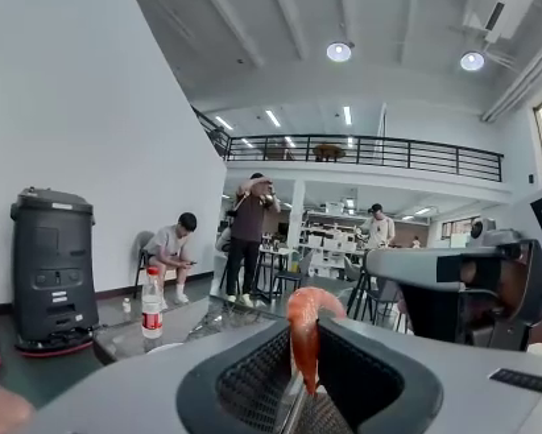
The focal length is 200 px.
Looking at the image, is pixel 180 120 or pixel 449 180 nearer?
pixel 180 120

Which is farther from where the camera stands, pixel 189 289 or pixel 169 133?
pixel 189 289

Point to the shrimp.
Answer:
(305,326)

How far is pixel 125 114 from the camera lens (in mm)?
1786

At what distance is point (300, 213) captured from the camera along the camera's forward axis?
464.8 centimetres

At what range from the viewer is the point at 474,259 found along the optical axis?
96mm

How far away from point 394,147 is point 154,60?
4830 millimetres

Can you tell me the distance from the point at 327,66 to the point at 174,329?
6.21 metres

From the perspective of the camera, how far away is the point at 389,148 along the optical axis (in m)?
4.18

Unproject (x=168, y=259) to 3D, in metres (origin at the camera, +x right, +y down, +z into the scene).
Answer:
(-1.097, 0.436, 2.017)

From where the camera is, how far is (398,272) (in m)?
0.13

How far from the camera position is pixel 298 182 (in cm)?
472.8

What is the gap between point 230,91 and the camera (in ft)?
18.82

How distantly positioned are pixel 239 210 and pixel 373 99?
457.9 centimetres

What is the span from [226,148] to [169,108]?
3575 millimetres

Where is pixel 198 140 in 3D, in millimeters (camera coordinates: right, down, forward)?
(-1089, -1130, 2847)

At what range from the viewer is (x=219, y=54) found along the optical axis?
4.79 metres

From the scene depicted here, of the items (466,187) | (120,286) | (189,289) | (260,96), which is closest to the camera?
(120,286)
